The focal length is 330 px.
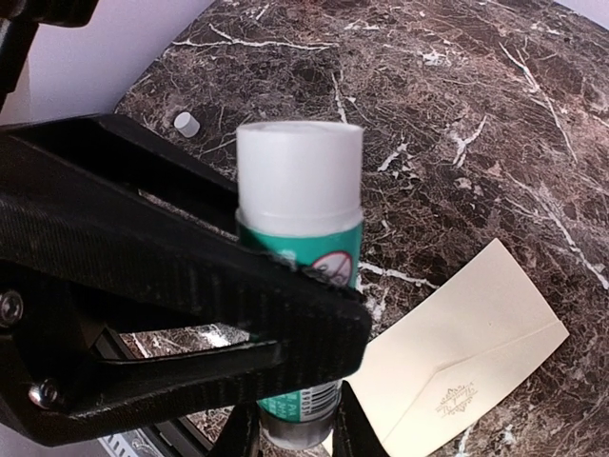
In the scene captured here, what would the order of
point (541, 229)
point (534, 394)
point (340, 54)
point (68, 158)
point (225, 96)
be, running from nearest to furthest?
point (68, 158) → point (534, 394) → point (541, 229) → point (340, 54) → point (225, 96)

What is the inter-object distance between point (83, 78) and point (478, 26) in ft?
1.854

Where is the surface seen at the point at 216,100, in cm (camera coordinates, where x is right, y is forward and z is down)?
(-9.8, 37.6, -16.0)

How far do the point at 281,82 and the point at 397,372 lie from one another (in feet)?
1.066

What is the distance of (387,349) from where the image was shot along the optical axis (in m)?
0.240

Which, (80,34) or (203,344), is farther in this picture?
(80,34)

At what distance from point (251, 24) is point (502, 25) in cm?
34.8

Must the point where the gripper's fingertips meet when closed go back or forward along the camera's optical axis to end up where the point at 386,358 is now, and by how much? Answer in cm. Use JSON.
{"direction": "forward", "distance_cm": 14.4}

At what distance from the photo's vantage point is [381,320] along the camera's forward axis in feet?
0.825

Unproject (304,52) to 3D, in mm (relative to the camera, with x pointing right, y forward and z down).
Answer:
(10, 362, -217)

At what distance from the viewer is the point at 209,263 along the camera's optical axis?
0.045 m

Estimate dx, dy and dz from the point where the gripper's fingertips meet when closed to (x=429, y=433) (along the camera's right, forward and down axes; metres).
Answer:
(0.105, 0.114, 0.109)

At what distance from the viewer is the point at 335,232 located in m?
0.053

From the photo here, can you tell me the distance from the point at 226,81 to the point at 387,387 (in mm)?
384

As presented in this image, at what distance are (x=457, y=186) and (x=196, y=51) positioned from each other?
0.404 meters

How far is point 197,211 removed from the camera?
0.075 metres

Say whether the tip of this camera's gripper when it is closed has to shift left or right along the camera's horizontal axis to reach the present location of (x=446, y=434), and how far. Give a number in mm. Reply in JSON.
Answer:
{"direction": "right", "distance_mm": 119}

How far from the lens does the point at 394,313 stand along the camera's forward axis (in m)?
0.250

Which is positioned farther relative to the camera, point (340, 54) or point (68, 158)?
point (340, 54)

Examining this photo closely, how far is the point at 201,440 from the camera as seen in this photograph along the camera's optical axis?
258 millimetres

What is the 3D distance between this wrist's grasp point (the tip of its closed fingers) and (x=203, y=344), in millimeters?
219

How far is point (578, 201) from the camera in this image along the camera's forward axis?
225mm

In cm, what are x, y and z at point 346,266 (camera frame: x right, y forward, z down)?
(0.9, 5.7, 0.7)

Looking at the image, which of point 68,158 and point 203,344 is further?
point 203,344

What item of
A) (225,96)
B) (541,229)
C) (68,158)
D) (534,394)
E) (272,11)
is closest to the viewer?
(68,158)

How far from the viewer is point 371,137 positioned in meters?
0.302

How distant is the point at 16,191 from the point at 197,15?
59.3cm
